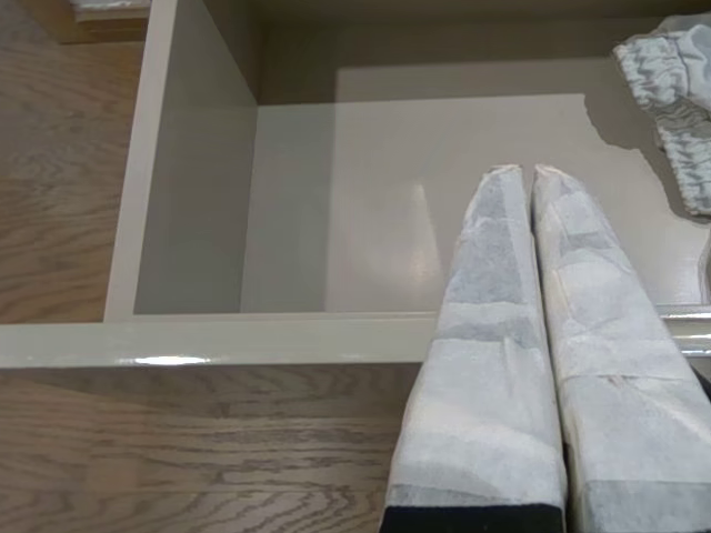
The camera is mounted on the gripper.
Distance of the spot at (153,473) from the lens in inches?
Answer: I'd say 36.7 inches.
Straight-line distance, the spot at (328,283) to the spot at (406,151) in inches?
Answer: About 4.6 inches apart.
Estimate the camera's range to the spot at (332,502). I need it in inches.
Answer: 34.5 inches from the camera.
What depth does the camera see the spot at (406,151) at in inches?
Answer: Approximately 21.7 inches.
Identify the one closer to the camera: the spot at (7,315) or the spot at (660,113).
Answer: It's the spot at (660,113).
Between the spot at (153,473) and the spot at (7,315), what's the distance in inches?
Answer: It's about 12.0 inches.
